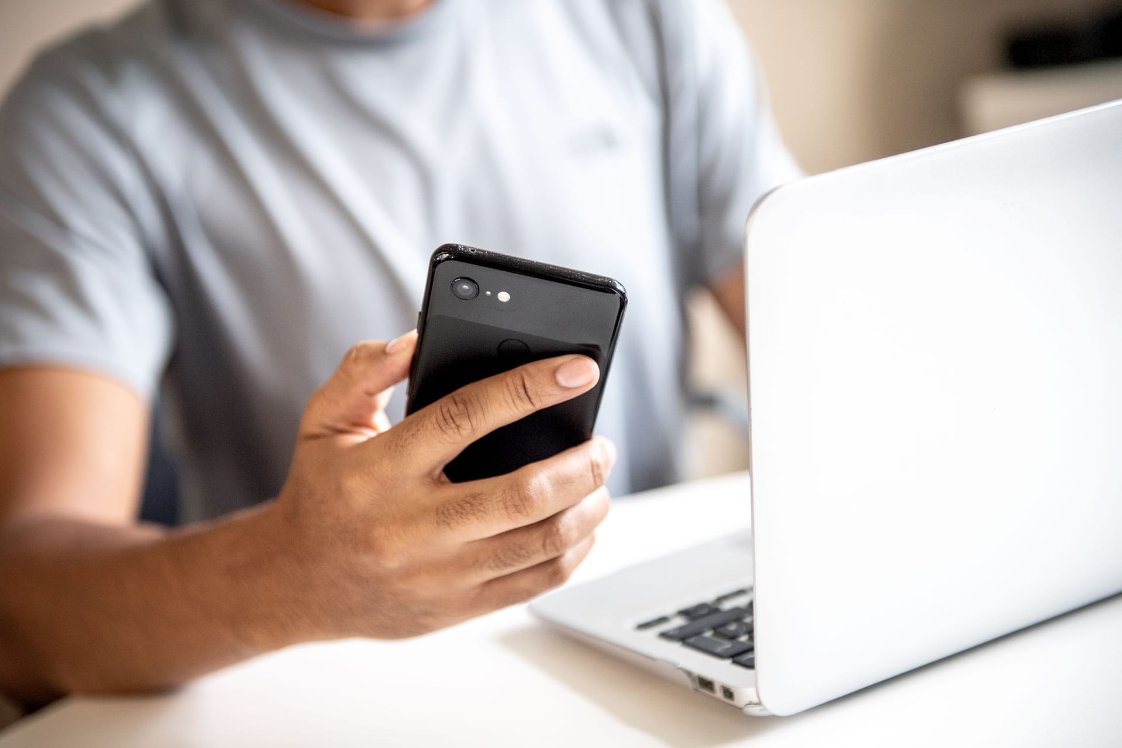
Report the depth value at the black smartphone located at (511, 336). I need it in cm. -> Approximately 53.1 centimetres.
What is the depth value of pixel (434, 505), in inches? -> About 21.1 inches.
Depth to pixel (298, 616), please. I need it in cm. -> It's 58.4 centimetres away.
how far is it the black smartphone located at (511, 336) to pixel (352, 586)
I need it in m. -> 0.120 metres
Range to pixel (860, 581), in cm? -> Close to 51.2 centimetres.
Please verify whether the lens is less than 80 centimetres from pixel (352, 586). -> Yes.
